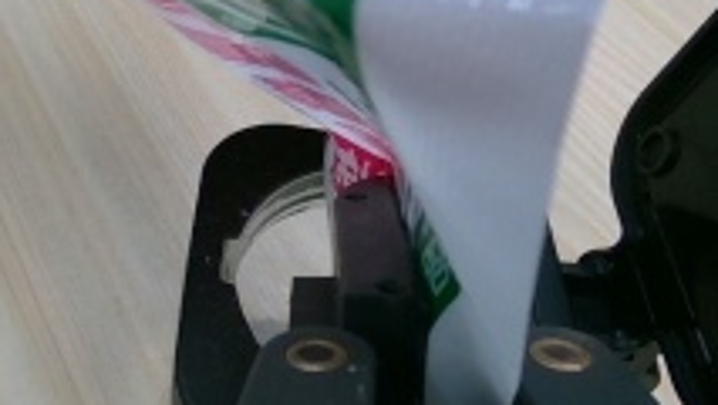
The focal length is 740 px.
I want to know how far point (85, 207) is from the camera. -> ~0.228m
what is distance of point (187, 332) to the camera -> ~0.100m
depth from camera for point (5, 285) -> ~0.205m
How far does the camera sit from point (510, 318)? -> ~0.068m
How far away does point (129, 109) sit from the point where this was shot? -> ~0.259m
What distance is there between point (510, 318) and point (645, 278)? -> ~0.085m
